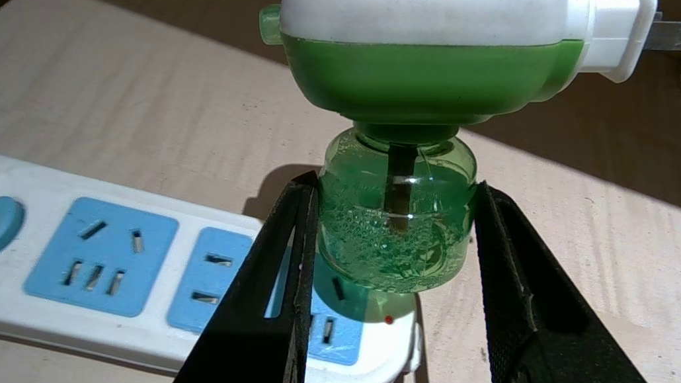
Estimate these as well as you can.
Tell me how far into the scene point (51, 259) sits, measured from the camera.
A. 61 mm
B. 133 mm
B. 133 mm
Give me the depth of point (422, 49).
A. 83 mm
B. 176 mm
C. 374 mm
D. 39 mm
A. 83 mm
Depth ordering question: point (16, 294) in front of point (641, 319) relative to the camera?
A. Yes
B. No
A. Yes
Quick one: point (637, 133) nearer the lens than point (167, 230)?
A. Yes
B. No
B. No
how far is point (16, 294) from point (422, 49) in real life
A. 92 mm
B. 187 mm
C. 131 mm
C. 131 mm
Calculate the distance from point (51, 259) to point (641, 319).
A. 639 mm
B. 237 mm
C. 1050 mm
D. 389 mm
B. 237 mm
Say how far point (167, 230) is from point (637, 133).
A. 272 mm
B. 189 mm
A. 272 mm
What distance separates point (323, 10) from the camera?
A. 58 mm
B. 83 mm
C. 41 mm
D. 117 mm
B. 83 mm
